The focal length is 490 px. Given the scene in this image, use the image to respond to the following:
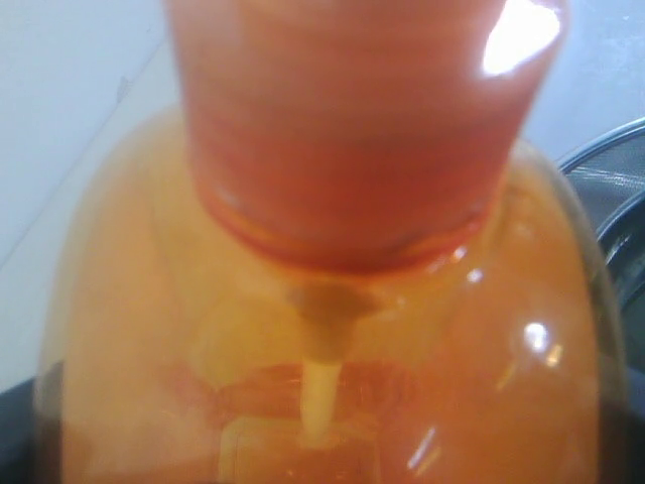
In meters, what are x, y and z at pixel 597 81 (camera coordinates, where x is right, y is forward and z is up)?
(0.163, 0.295, 0.081)

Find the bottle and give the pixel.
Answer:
(333, 304)

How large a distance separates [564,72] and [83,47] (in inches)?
13.85

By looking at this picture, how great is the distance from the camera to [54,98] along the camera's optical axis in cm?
38.9

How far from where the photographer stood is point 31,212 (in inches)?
15.62

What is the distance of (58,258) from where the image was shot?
371 millimetres

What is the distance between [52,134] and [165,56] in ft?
0.383

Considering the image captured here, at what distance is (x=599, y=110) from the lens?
28.6 cm

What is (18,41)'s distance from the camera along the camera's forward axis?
35.5 cm

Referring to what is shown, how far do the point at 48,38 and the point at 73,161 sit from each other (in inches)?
3.80

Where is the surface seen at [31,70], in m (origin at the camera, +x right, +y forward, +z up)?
(-0.212, 0.369, 0.110)

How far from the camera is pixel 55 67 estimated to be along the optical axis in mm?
383

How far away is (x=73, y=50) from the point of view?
1.281 feet

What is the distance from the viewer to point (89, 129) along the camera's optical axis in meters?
0.420

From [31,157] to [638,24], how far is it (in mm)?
430
